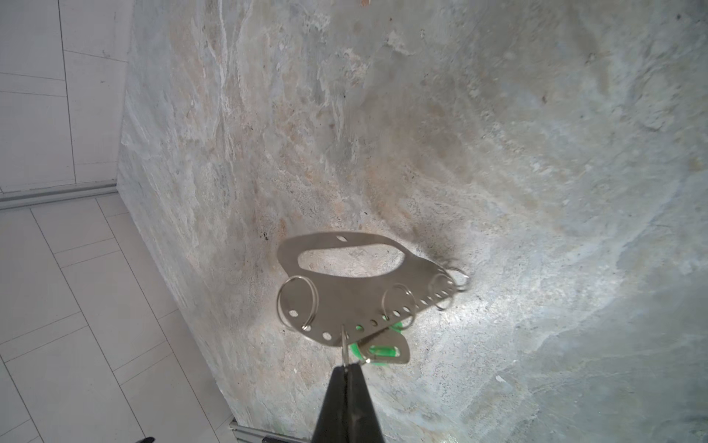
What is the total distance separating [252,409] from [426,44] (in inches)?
27.50

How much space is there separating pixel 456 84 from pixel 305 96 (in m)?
0.139

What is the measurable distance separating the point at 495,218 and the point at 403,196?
0.229 feet

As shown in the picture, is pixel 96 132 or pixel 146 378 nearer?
pixel 96 132

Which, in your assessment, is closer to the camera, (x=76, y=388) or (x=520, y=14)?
(x=520, y=14)

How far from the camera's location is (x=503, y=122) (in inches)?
6.31

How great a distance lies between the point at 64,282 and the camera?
1.992ft

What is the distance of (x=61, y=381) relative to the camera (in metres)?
0.552

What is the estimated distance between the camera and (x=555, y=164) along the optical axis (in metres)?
0.152

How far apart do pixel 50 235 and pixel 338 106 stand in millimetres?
829

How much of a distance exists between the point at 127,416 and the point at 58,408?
13.0 cm

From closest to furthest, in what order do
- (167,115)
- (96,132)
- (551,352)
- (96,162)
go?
(551,352) < (167,115) < (96,132) < (96,162)

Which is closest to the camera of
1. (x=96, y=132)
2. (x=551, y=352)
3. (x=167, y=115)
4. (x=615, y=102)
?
(x=615, y=102)

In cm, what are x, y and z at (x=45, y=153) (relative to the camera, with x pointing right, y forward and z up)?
(-64.1, 54.0, 17.7)

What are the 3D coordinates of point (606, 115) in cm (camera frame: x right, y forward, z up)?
(14.3, 13.5, 6.3)

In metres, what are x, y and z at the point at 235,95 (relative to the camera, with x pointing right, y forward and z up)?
(-0.128, 0.299, 0.162)

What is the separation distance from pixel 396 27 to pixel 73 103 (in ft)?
2.108

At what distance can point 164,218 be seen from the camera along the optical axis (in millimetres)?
551

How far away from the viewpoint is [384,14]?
18.1 cm

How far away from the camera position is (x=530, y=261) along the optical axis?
174 millimetres

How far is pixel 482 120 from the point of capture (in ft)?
0.545

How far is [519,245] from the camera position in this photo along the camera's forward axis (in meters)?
0.175

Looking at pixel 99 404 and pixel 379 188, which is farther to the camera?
pixel 99 404
